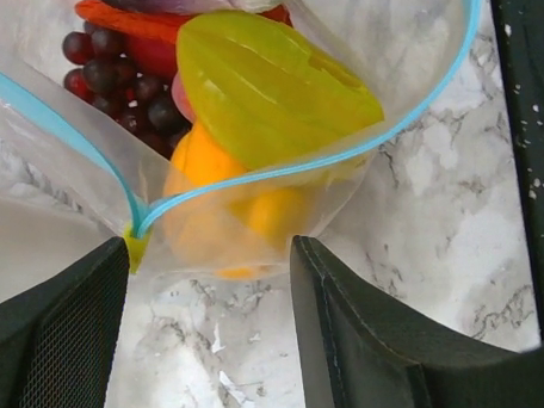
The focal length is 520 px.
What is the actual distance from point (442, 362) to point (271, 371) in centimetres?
25.4

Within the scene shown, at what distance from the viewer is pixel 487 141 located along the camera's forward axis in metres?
0.284

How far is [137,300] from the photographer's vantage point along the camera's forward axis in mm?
348

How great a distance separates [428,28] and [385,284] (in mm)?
151

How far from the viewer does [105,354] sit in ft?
0.401

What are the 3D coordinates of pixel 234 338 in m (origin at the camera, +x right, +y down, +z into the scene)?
(-0.024, 0.081, 0.317)

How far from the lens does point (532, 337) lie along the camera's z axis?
26.1 cm

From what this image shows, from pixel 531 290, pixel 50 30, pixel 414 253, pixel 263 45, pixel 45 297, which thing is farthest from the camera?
pixel 50 30

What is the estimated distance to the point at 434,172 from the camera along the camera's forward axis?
291 millimetres

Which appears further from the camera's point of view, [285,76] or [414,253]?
[414,253]

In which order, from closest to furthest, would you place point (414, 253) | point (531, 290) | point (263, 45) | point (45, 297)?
point (45, 297)
point (263, 45)
point (531, 290)
point (414, 253)

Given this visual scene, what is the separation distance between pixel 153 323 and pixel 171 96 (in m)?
0.150

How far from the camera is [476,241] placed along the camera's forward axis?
0.277 meters

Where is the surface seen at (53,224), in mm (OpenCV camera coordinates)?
(-129, 12, 296)

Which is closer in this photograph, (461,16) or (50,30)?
(461,16)

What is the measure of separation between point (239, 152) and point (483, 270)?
144 mm

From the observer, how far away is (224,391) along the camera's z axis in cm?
31.3

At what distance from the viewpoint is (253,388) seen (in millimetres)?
307

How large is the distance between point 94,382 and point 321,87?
14.8 cm

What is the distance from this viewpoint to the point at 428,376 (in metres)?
0.054

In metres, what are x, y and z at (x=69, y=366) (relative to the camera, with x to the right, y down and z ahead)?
(-0.038, 0.030, 0.094)

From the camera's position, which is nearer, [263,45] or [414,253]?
[263,45]

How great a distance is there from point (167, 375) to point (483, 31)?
11.00 inches
